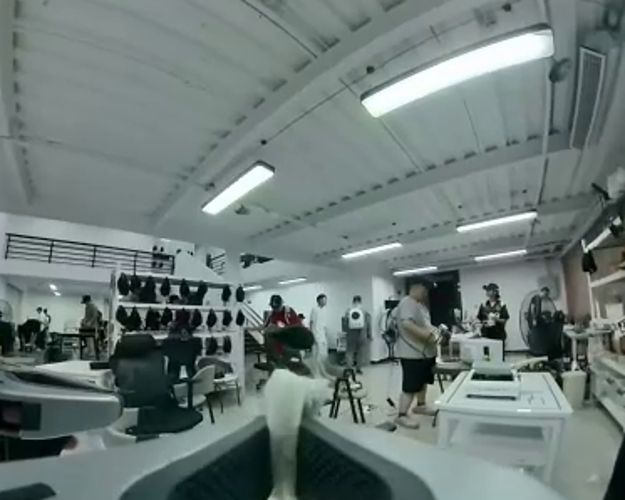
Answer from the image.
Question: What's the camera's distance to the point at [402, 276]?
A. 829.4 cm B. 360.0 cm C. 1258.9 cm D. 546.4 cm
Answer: D

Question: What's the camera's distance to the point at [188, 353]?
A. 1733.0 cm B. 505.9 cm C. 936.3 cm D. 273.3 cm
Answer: D

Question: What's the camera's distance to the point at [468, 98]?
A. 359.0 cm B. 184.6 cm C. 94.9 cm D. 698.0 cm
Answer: B

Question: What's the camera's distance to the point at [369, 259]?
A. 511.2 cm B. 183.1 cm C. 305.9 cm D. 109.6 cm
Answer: A

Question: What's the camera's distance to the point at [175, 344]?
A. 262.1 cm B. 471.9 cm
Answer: A

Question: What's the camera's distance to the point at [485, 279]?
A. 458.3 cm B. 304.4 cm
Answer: A

